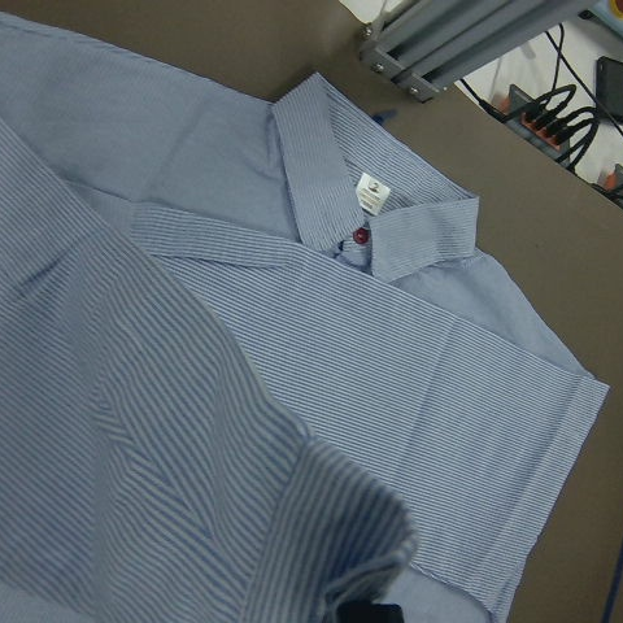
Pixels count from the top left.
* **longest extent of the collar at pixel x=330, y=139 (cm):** 15.8
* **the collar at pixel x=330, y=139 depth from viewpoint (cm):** 41.9
